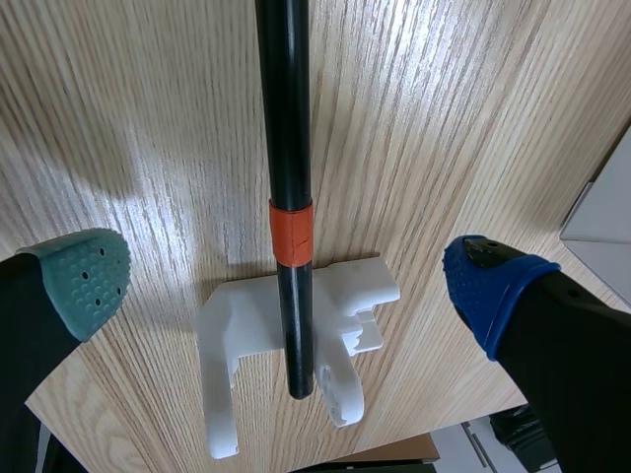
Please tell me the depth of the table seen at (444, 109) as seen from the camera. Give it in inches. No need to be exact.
5
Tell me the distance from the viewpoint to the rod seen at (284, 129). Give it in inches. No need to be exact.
4
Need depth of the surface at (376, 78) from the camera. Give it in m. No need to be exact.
0.12
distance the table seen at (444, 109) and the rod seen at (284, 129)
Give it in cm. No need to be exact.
7
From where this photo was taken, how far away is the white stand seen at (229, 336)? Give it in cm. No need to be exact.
15
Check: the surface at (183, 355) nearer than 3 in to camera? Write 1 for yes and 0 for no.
0
